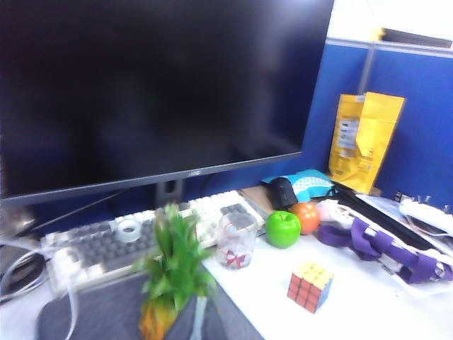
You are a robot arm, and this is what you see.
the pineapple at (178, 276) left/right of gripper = Left
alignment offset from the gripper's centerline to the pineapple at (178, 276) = Left by 2.1 in, then down by 7.9 in
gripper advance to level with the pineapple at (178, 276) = 7.7 in
